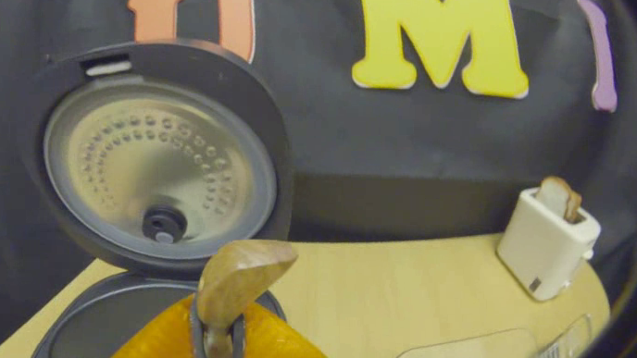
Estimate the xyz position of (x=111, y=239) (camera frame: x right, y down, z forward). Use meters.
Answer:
(-0.180, 0.062, 0.220)

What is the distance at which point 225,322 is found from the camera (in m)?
0.10

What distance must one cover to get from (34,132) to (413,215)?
64.6 cm

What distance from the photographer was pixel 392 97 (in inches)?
21.76

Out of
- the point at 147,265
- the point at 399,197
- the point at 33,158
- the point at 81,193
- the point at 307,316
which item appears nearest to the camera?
the point at 33,158

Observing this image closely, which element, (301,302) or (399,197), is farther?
(399,197)

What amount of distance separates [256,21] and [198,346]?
0.63m

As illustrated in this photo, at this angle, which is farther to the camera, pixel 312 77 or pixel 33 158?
pixel 312 77

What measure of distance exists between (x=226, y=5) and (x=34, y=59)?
607 mm

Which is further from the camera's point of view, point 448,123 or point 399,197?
point 399,197

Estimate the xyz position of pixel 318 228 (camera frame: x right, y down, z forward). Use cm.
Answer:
(0.5, 12.3, 67.1)

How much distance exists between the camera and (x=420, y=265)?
579 millimetres

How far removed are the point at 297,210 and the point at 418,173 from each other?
0.889 ft

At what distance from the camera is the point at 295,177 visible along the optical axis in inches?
24.67

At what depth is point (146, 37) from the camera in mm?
563

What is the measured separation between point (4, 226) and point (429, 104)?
1172 millimetres

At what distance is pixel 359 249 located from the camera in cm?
63.2

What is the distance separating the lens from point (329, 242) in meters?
0.68

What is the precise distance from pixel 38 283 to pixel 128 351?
3.594 ft

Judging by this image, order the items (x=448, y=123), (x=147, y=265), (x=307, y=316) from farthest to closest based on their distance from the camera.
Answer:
(x=448, y=123), (x=307, y=316), (x=147, y=265)

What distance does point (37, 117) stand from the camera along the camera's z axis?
140 mm

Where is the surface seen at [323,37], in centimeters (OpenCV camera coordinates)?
(3.1, -30.5, 53.5)

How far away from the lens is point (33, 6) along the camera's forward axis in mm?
453
